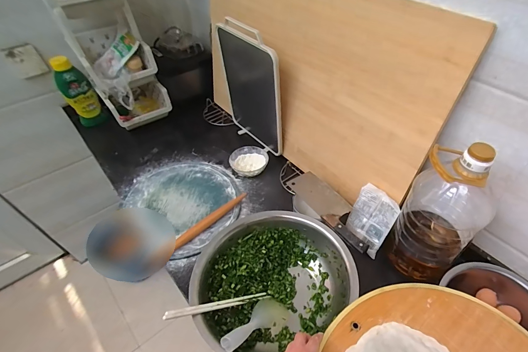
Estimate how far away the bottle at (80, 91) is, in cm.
105.5
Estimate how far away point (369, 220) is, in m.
0.725
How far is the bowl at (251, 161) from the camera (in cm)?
93.3
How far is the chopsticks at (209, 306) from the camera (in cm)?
58.4
